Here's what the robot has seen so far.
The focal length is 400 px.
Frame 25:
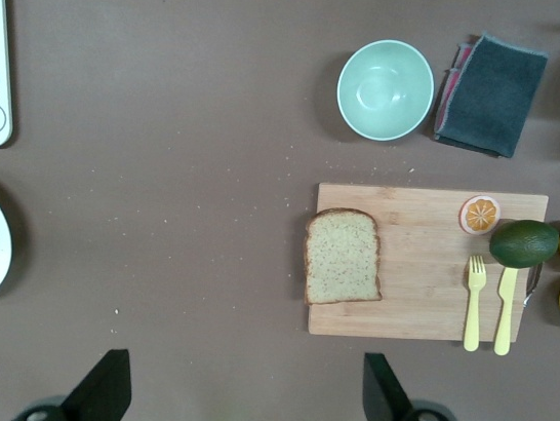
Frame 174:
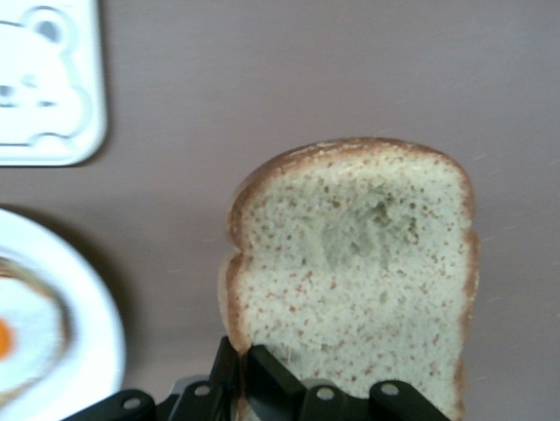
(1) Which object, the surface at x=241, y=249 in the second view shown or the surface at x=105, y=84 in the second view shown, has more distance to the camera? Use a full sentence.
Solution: Depth comparison of the surface at x=241, y=249 in the second view shown and the surface at x=105, y=84 in the second view shown: the farther is the surface at x=105, y=84 in the second view shown.
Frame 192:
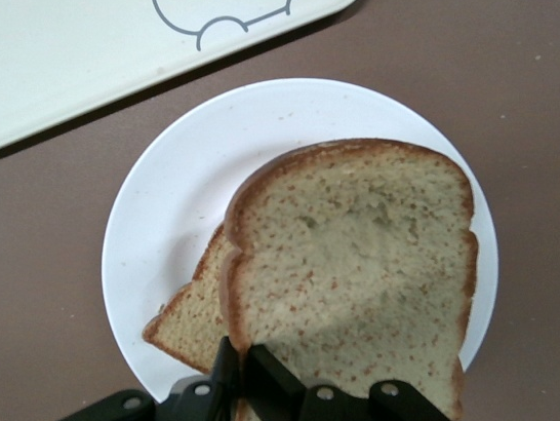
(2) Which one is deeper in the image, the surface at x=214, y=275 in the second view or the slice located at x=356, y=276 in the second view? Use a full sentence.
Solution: Of the slice located at x=356, y=276 in the second view and the surface at x=214, y=275 in the second view, the one with the larger depth is the surface at x=214, y=275 in the second view.
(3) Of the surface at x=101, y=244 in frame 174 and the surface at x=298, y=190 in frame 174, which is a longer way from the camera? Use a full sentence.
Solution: Between the surface at x=101, y=244 in frame 174 and the surface at x=298, y=190 in frame 174, the object deeper in the scene is the surface at x=101, y=244 in frame 174.
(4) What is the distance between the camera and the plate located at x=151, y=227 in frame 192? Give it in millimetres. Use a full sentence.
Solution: From where the picture was taken, the plate located at x=151, y=227 in frame 192 is about 230 mm away.
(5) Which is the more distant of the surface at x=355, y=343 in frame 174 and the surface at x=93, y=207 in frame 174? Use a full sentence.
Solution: Of the surface at x=355, y=343 in frame 174 and the surface at x=93, y=207 in frame 174, the more remote from the camera is the surface at x=93, y=207 in frame 174.
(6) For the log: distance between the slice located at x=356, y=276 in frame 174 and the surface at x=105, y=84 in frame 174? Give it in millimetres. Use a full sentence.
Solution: The real-world distance between the slice located at x=356, y=276 in frame 174 and the surface at x=105, y=84 in frame 174 is approximately 249 mm.
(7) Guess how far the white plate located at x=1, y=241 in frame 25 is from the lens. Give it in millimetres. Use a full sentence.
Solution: In camera coordinates, the white plate located at x=1, y=241 in frame 25 has a depth of 582 mm.
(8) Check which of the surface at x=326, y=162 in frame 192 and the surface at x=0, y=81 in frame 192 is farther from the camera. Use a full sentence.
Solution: Seen from the camera, of the surface at x=326, y=162 in frame 192 and the surface at x=0, y=81 in frame 192 the further one is the surface at x=0, y=81 in frame 192.
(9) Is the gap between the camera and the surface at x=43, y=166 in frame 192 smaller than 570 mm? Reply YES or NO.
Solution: YES
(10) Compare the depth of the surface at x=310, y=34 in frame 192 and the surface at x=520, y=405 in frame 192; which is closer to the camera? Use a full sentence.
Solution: The nearer to the camera, of the surface at x=310, y=34 in frame 192 and the surface at x=520, y=405 in frame 192, is the surface at x=310, y=34 in frame 192.
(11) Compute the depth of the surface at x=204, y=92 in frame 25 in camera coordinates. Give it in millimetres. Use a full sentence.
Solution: The surface at x=204, y=92 in frame 25 sits 548 mm from the camera.
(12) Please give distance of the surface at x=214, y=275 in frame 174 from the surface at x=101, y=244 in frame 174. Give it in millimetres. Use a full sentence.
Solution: The surface at x=214, y=275 in frame 174 and the surface at x=101, y=244 in frame 174 are 96 mm apart.
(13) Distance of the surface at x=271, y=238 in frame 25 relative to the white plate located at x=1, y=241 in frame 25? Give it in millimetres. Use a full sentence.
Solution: Going straight from the white plate located at x=1, y=241 in frame 25 to the surface at x=271, y=238 in frame 25 covers 403 mm.
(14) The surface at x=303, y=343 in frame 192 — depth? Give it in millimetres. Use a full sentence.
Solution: From where the picture was taken, the surface at x=303, y=343 in frame 192 is about 153 mm away.
